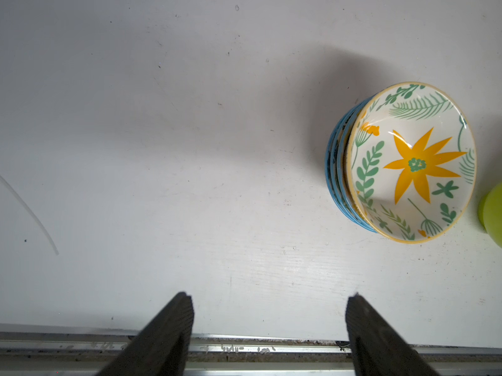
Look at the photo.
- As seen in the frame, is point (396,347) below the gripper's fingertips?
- yes
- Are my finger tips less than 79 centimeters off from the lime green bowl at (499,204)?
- yes
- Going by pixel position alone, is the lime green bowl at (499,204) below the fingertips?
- no
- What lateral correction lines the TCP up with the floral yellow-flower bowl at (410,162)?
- right 142 millimeters
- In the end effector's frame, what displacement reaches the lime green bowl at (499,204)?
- right 281 millimeters, then down 50 millimeters, then forward 158 millimeters
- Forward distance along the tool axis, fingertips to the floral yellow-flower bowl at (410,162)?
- roughly 140 millimeters
